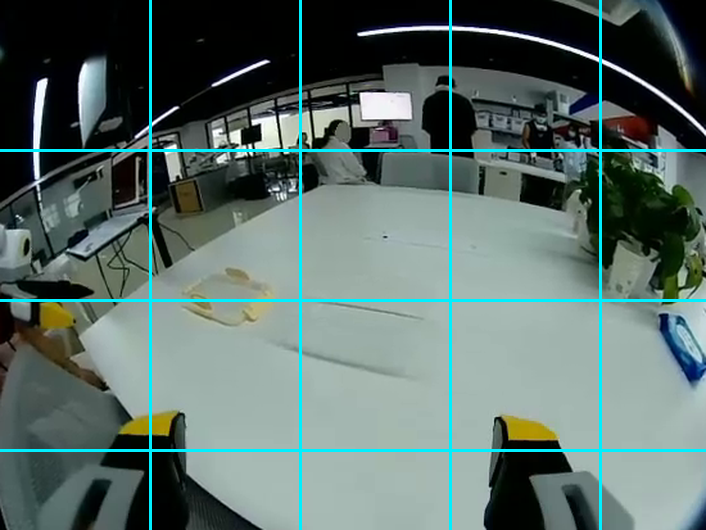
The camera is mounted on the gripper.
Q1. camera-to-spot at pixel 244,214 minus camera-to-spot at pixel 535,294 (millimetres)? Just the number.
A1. 3346

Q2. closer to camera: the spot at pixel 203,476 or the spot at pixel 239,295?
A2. spot at pixel 203,476

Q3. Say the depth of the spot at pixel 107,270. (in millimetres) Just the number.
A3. 2402

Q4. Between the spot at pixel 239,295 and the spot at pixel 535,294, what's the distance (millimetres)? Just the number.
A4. 530

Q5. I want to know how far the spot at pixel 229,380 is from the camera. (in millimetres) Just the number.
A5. 283

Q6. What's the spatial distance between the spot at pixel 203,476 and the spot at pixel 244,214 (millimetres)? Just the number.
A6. 3981

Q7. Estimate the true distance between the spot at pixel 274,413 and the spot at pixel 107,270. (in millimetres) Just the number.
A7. 3750

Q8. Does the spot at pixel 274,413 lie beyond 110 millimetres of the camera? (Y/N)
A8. Y

